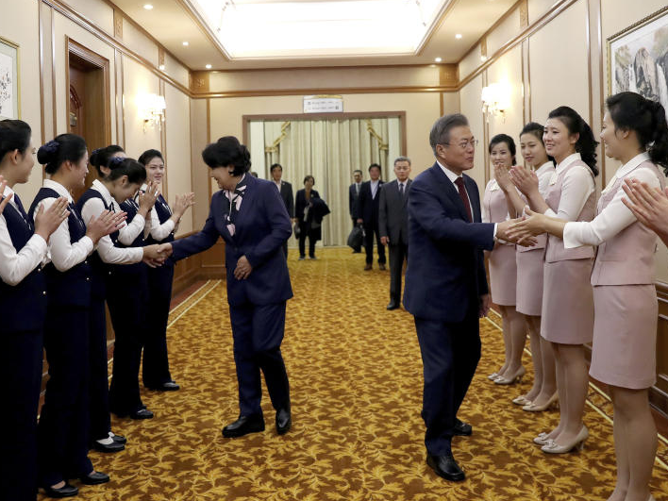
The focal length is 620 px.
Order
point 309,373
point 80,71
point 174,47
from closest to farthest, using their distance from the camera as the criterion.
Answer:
point 309,373 < point 80,71 < point 174,47

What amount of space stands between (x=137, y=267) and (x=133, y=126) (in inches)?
166

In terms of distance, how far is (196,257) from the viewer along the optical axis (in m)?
10.9

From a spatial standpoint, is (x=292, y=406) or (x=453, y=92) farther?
(x=453, y=92)

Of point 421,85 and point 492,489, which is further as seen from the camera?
point 421,85

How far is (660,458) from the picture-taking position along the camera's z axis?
11.2 feet

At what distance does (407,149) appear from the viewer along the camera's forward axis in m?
11.4

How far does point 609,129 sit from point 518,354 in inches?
95.3

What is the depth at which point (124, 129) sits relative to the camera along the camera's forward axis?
24.1 feet

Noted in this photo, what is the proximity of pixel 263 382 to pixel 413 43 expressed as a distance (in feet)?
23.6

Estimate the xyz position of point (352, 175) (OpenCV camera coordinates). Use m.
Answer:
(0.47, -1.93, 16.26)

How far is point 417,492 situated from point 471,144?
1.75 metres

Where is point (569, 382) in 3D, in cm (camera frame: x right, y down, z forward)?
(128, 72, 346)

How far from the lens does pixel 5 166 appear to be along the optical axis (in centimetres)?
252

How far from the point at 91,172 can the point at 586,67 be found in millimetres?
4964

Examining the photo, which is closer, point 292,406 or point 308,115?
point 292,406

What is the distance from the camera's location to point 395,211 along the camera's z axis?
26.7 feet

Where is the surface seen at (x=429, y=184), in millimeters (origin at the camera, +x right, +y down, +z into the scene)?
(481, -332, 3168)

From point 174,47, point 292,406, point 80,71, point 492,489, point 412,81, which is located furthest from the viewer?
point 412,81

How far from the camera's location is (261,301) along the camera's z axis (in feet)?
12.2

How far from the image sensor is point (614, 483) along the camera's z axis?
10.3 ft

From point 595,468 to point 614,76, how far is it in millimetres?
3175

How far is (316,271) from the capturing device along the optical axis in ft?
38.4
